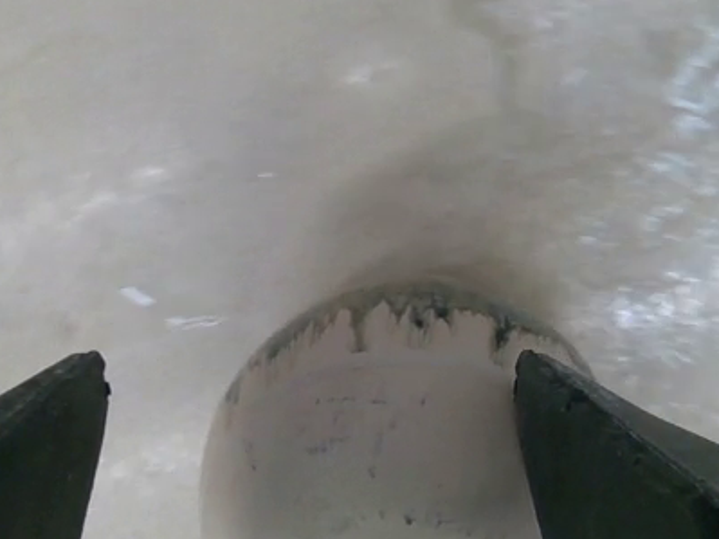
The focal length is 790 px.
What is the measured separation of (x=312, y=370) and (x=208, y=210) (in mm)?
85

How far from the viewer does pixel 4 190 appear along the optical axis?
8.96 inches

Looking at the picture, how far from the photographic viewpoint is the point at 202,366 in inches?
9.36

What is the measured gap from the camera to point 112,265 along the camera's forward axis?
9.10 inches

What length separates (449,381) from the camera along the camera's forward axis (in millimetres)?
152

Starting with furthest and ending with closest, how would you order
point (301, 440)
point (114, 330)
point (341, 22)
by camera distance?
point (114, 330) > point (341, 22) > point (301, 440)

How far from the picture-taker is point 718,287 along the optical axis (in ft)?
0.708

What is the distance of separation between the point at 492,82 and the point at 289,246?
0.071 m

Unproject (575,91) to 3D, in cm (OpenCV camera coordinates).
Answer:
(5.5, -4.6, 20.5)

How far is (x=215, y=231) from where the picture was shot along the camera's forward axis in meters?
0.225

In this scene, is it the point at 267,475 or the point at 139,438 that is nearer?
the point at 267,475

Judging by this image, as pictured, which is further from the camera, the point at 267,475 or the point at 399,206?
the point at 399,206

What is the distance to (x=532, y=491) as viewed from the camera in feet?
0.463

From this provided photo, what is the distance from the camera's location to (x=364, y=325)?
157 millimetres

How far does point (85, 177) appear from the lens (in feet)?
0.736

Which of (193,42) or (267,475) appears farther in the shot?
(193,42)

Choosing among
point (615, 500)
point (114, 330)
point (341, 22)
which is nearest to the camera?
point (615, 500)

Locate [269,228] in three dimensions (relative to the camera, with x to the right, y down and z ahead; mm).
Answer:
(-26, -12, 223)

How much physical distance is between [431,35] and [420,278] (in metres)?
0.066

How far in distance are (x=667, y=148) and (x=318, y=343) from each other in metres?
0.111

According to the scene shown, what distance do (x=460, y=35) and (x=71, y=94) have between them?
10.9cm

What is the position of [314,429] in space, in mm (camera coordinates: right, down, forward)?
(-9, 31, 153)

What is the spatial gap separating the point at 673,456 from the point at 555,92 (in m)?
0.129
